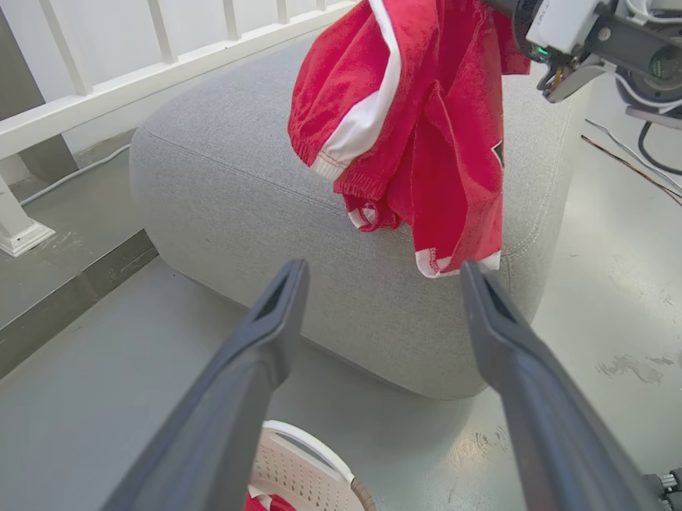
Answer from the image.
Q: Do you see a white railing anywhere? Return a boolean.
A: True
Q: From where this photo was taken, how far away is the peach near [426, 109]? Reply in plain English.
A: The camera can't see the peach from here.
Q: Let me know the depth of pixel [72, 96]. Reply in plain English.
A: The camera is separated from pixel [72, 96] by 670 millimeters.
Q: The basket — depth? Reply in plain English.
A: Seen from the camera, the basket lies at a depth of 419 millimeters.
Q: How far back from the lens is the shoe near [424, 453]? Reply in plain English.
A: I can't answer that: there isn't a shoe in the photo.
